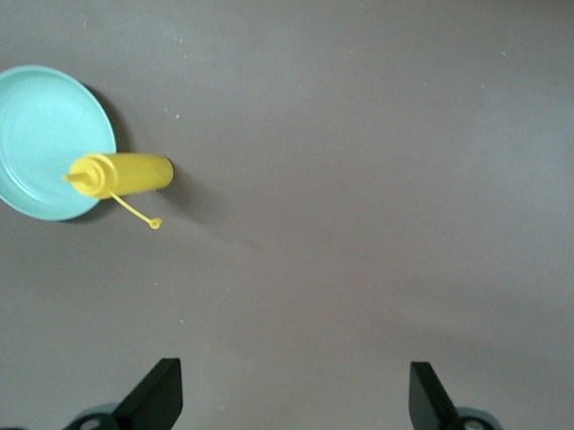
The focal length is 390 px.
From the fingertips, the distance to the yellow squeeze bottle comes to 33 cm.
